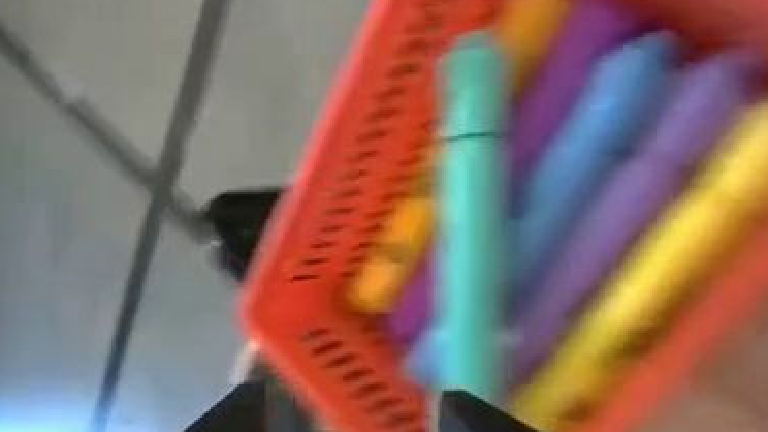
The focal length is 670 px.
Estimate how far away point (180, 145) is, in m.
1.629
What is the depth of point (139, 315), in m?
1.880
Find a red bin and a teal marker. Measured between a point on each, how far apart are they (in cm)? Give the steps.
Red bin: pixel (624, 191), depth ≈ 17.8 cm
Teal marker: pixel (469, 211), depth ≈ 18.4 cm
Gap in the image plane ≈ 4.1 cm
Depth gap = 18.4 − 17.8 = 0.6 cm
Distance = √(gap in the image plane² + depth gap²) = √(4.1² + 0.6²) = 4.1 cm
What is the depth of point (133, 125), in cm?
174.6
